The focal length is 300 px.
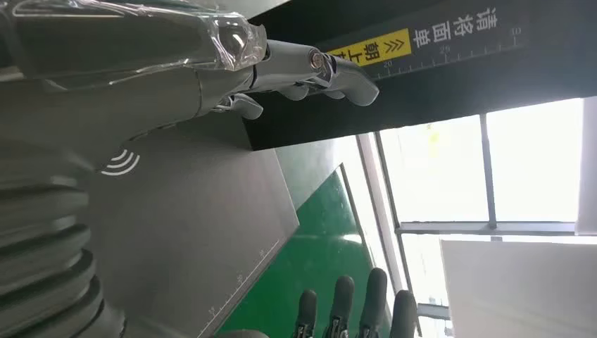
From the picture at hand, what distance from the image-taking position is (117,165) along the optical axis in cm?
20.8
